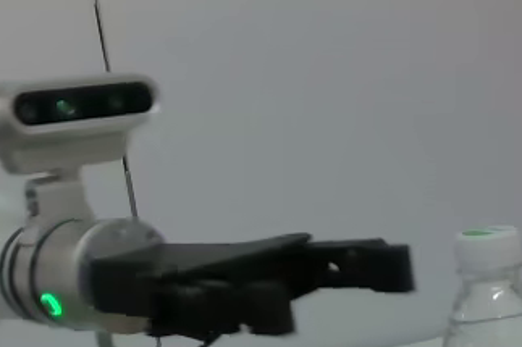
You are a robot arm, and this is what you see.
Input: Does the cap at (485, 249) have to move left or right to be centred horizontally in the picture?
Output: left
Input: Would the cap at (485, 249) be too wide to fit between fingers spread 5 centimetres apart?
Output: no
